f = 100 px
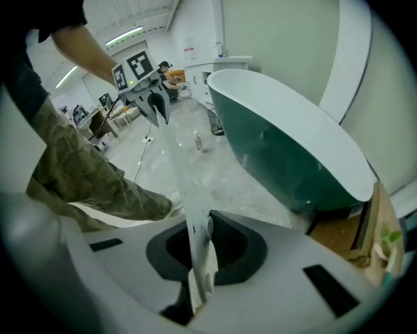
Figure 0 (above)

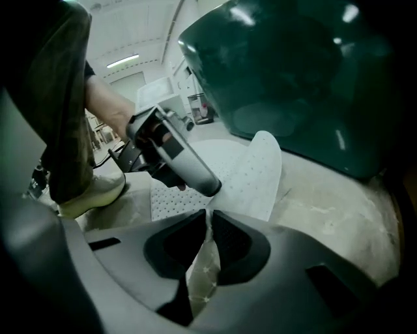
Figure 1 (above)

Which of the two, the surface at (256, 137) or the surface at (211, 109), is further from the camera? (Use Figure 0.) Probably the surface at (211, 109).
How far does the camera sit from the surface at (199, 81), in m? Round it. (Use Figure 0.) About 1.2 meters from the camera.
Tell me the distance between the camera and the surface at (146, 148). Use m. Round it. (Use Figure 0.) It's roughly 1.3 meters from the lens.
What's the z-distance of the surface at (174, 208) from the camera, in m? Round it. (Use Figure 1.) Approximately 0.2 meters.
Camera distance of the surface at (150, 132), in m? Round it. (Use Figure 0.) That's 1.5 meters.
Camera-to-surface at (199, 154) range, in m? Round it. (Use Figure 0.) Somewhere near 1.1 meters.
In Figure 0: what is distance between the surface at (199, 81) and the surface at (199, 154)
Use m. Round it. approx 1.1 meters
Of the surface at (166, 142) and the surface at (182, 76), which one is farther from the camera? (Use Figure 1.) The surface at (182, 76) sits farther back.
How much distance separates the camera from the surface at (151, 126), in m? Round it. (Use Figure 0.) Close to 1.6 meters.
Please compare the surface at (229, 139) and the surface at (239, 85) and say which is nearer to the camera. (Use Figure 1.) The closer one is the surface at (239, 85).
